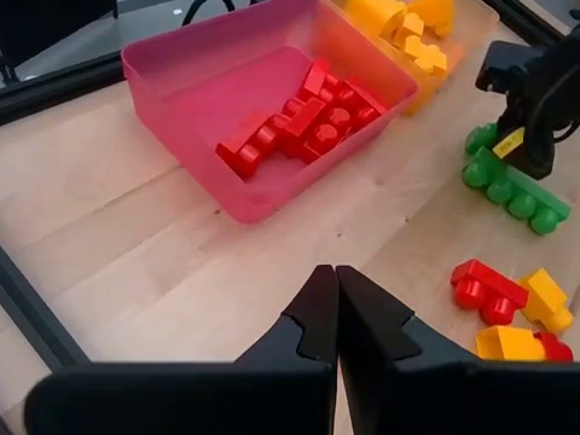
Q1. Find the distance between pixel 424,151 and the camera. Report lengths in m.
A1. ~0.485m.

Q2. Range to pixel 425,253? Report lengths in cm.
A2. ~40.6cm.

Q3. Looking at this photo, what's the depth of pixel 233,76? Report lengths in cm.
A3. ~45.3cm.

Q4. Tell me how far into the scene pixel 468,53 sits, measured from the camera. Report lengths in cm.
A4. ~63.4cm.

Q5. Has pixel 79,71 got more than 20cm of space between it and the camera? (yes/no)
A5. Yes.

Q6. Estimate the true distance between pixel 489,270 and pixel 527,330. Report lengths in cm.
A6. ~6.3cm.

